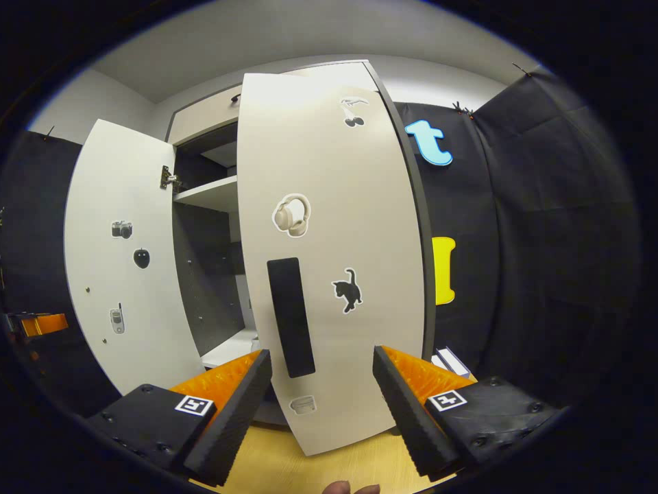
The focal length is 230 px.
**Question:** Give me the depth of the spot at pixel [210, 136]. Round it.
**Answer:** 41 centimetres

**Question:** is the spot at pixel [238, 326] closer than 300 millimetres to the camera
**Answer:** no

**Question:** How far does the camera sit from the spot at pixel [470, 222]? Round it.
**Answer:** 88 centimetres

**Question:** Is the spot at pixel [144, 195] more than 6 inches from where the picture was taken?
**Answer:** yes

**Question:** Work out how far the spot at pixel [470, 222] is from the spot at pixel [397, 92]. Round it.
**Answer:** 94 centimetres

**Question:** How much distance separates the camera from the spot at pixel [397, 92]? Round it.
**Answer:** 96 centimetres

